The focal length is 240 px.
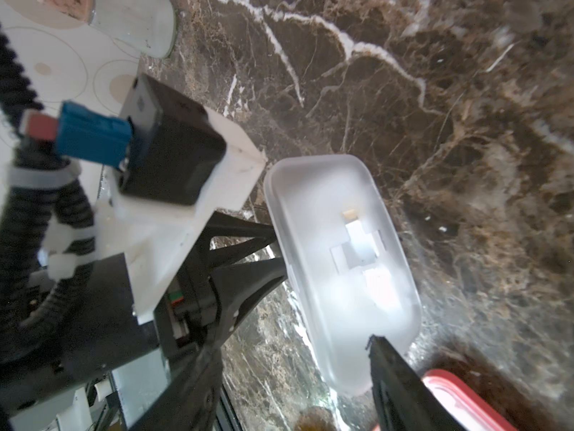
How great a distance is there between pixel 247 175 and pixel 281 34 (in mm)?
156

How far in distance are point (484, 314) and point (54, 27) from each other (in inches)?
22.85

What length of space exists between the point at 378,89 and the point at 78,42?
1.560 feet

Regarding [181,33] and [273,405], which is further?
[181,33]

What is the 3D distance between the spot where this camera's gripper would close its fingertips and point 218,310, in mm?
53

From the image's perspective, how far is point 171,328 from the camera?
11.6 cm

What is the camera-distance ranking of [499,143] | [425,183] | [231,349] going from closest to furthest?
[499,143] → [425,183] → [231,349]

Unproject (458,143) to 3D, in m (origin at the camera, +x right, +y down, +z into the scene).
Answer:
(0.090, -0.035, 0.123)

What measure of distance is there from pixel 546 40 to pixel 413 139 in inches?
2.40

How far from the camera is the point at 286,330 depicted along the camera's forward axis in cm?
21.9

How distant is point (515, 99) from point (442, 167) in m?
0.039

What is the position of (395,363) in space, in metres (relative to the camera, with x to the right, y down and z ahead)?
(0.035, 0.045, 0.077)

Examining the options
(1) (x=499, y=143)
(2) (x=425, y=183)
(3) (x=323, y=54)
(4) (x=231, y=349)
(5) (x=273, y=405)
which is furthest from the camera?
(4) (x=231, y=349)

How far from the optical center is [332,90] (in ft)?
0.548

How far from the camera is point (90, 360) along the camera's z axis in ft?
0.374

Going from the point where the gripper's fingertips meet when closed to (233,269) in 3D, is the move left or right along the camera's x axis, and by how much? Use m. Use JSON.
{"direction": "left", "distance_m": 0.036}

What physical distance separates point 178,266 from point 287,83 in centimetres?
15.4

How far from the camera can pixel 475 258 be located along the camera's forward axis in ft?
0.401

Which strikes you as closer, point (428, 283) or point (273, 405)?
point (428, 283)

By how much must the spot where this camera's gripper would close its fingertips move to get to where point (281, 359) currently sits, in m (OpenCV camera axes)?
(-0.009, 0.075, 0.131)

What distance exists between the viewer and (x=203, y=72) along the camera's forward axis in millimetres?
265

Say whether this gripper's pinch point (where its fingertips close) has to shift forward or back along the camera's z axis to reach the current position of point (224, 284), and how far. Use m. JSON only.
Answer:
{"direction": "forward", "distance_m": 0.040}

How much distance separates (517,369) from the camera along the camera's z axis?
11.5 centimetres

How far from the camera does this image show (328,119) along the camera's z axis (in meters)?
0.171

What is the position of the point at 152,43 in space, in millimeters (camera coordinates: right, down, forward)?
(-158, -189, 288)

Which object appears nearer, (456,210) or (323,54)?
(456,210)

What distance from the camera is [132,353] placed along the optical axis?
4.85 inches
